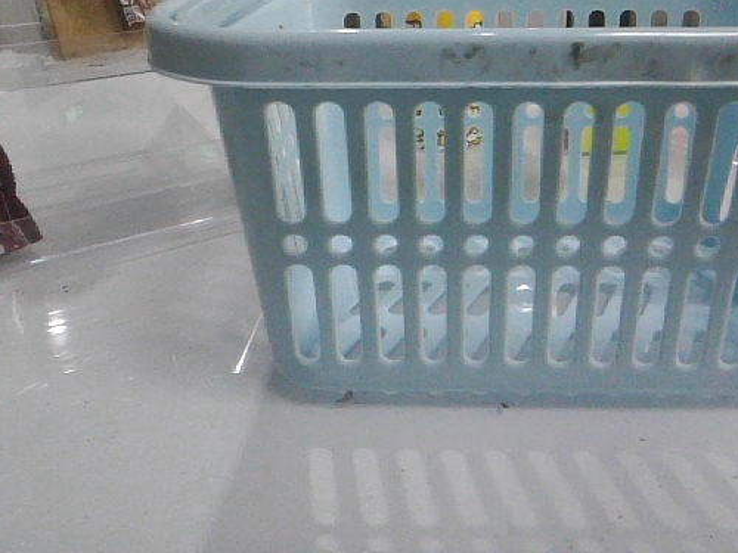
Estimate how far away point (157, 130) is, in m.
0.71
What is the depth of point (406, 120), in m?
0.28
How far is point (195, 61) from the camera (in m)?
0.26
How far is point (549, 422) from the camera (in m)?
0.34
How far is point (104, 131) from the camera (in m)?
0.71
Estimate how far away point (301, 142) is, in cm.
28.2
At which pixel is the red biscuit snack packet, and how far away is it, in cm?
(12, 224), 46.2 cm
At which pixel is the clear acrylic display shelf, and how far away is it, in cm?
(107, 170), 61.4 cm
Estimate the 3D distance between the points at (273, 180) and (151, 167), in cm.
38.3
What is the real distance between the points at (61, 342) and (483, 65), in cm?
29.2
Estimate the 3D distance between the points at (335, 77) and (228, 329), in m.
0.21
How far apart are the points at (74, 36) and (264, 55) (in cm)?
36.3
